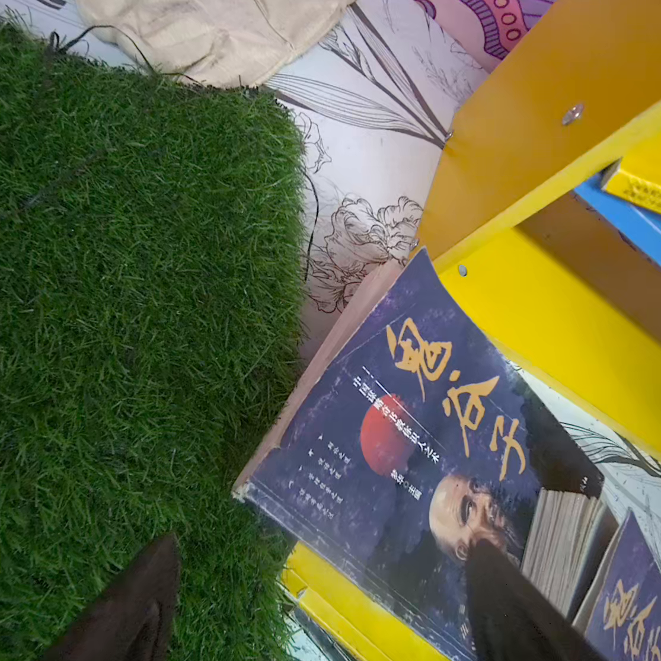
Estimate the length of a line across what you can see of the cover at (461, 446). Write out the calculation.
Actual size ~ 15.0 cm
Opposite edges: (355, 582), (519, 374)
Size in pixels = sqrt((519 - 355)**2 + (582 - 374)**2) = 265 px
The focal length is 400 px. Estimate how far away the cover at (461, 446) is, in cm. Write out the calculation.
Distance from the camera = focal length * actual size / size in pixels = 400 * 15.0 / 265 = 22.6 cm
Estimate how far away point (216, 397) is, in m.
0.205
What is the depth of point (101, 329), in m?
0.194
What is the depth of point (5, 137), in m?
0.200
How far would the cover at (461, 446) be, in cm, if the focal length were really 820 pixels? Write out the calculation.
Distance from the camera = focal length * actual size / size in pixels = 820 * 15.0 / 265 = 46.4 cm
